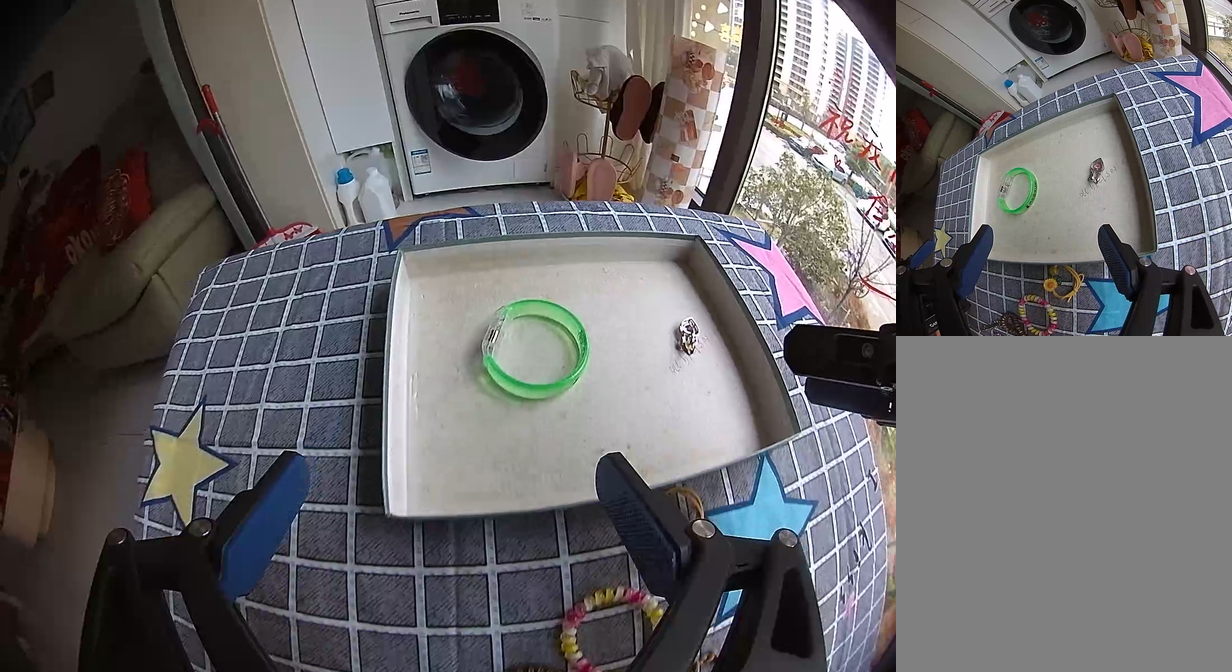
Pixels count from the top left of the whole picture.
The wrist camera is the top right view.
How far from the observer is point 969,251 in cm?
7.5

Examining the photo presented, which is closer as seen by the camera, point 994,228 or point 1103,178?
point 1103,178

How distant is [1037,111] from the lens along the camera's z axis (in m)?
0.333

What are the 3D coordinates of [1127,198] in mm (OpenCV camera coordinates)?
(78, 35, 196)

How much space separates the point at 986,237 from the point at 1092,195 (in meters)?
0.152

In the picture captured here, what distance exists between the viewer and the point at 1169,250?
0.499 feet

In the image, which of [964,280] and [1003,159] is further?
[1003,159]

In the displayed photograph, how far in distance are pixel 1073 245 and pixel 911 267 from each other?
0.238 metres

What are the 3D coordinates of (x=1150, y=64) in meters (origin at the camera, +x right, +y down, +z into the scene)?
(0.166, -0.194, 0.249)

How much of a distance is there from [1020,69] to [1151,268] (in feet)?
4.737

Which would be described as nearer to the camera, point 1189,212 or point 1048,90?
point 1189,212

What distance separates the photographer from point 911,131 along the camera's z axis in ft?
3.799

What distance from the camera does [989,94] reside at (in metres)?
1.017

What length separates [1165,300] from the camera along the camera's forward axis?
12.7cm

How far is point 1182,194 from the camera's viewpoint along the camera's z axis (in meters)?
0.168

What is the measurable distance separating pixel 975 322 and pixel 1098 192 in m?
0.361

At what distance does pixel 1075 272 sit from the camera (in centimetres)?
18.1
